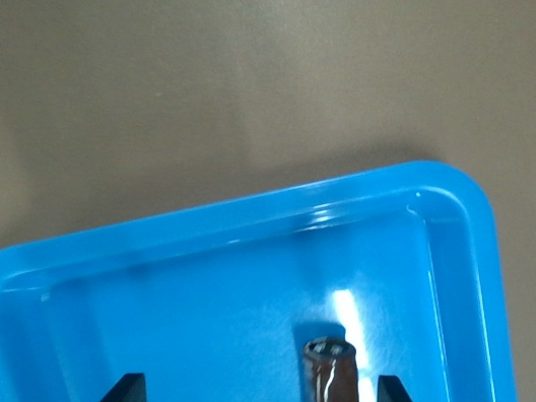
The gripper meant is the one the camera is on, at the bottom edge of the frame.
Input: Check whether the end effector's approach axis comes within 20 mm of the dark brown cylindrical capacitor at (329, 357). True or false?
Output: false
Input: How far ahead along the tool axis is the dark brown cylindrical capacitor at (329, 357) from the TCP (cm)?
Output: 3.8
